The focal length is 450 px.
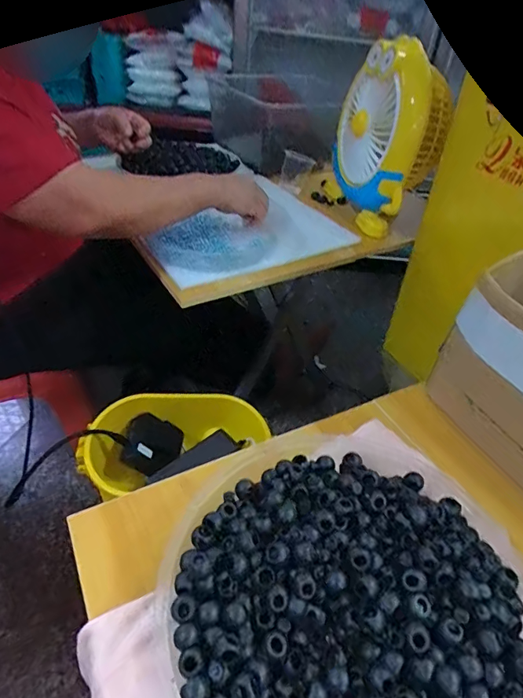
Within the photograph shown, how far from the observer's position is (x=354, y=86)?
75.9 centimetres

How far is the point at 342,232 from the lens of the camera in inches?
28.76

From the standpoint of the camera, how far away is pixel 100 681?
0.27 meters

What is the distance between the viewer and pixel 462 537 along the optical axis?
31.1cm

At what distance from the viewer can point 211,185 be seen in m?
0.65

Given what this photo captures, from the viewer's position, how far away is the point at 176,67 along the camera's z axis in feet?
4.61

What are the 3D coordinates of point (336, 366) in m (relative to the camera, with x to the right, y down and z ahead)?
(0.219, 0.052, 1.320)

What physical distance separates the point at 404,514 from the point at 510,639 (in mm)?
88

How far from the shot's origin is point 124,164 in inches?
30.32

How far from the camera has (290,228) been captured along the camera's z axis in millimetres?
697

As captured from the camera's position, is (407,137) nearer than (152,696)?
No

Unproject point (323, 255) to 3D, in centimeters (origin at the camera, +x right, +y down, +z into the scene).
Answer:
(9.4, -14.3, 69.2)

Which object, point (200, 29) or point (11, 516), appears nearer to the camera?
point (11, 516)

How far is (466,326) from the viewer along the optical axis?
1.259ft

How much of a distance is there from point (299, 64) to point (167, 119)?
0.46 meters

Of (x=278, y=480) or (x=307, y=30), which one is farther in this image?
(x=307, y=30)

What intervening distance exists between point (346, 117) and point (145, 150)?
351 millimetres

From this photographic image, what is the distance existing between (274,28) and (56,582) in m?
1.52

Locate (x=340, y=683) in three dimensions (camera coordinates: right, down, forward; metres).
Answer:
(0.044, 0.185, 0.251)

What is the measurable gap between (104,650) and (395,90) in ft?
2.46

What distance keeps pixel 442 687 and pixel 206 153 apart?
2.639 feet

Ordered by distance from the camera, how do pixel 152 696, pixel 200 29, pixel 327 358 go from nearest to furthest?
pixel 152 696, pixel 327 358, pixel 200 29

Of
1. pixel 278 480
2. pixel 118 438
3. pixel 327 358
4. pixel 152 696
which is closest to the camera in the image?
pixel 152 696
